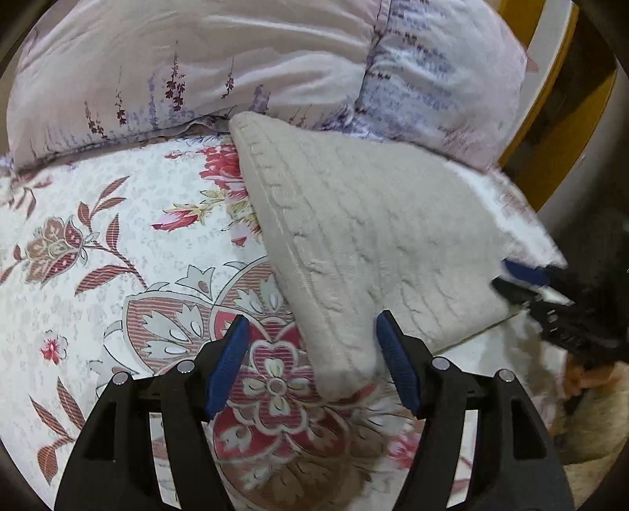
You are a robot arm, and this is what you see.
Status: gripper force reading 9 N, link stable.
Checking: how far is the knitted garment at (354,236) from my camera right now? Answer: 121 millimeters
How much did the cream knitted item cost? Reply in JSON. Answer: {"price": null, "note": "can't tell from the photo"}
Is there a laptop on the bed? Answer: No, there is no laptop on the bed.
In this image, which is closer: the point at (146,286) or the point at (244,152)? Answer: The point at (146,286)
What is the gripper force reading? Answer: 9 N
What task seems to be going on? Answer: Grippers seem to be folding or handling a cream knitted item on a bed.
